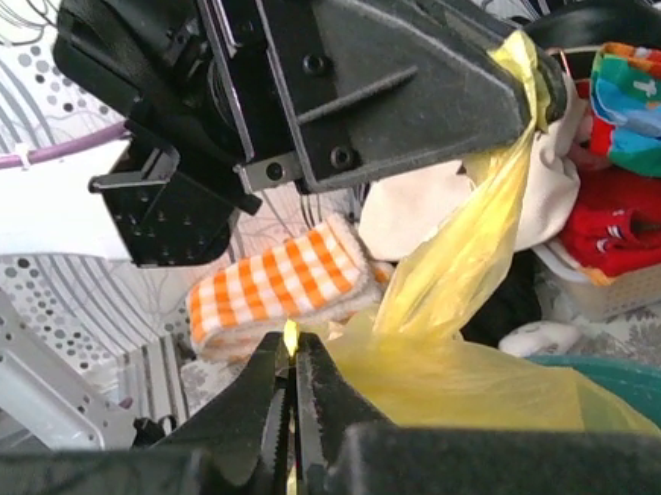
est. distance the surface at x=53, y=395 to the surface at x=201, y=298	12.9 inches
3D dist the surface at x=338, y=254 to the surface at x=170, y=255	19.3 inches
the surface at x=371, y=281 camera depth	30.5 inches
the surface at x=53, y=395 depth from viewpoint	18.8 inches
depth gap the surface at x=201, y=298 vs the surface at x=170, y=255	18.7 inches
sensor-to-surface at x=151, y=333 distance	35.4 inches
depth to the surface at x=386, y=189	32.4 inches
